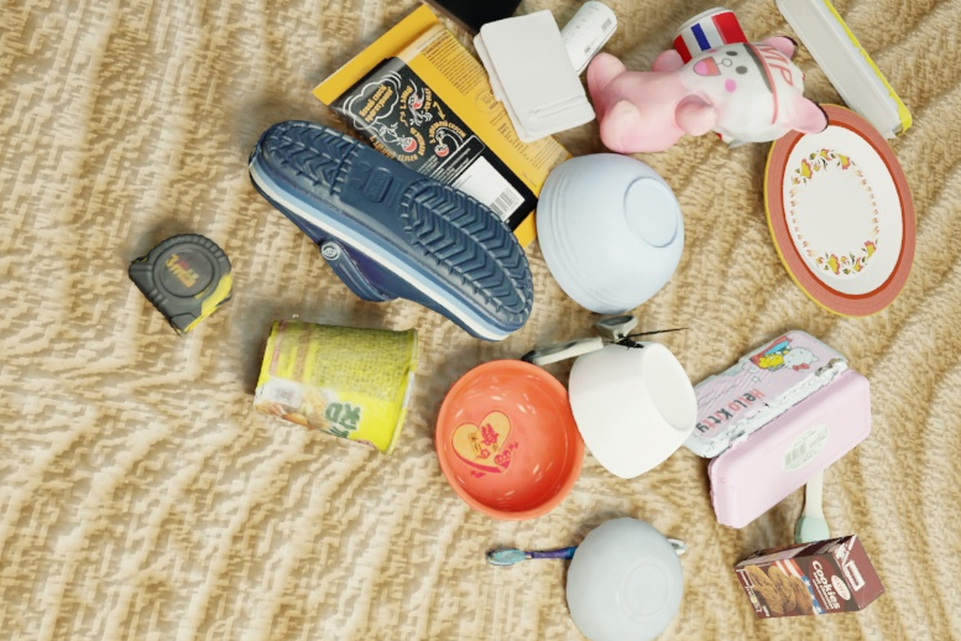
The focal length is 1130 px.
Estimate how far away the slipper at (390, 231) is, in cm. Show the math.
Edges: (248, 165), (532, 305)
Real span parallel to the image plane ≈ 25.6 cm
Apparent span = √((532 - 248)² + (305 - 165)²) = 317 px
Distance from the camera = focal length × real span / apparent span = 1130 × 25.6 / 317 = 91.3 cm
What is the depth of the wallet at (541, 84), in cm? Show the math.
Edges: (510, 17), (556, 133)
Real span parallel to the image plane ≈ 11.5 cm
Apparent span = √((556 - 510)² + (133 - 17)²) = 125 px
Distance from the camera = focal length × real span / apparent span = 1130 × 11.5 / 125 = 104.0 cm
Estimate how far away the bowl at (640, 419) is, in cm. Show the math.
Edges: (626, 346), (626, 479)
Real span parallel to the image plane ≈ 11.3 cm
Apparent span = 479 - 346 = 133 px
Distance from the camera = focal length × real span / apparent span = 1130 × 11.3 / 133 = 96.0 cm
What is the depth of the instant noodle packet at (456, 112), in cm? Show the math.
Edges: (350, 59), (533, 240)
Real span parallel to the image plane ≈ 22.9 cm
Apparent span = √((533 - 350)² + (240 - 59)²) = 257 px
Distance from the camera = focal length × real span / apparent span = 1130 × 22.9 / 257 = 100.7 cm
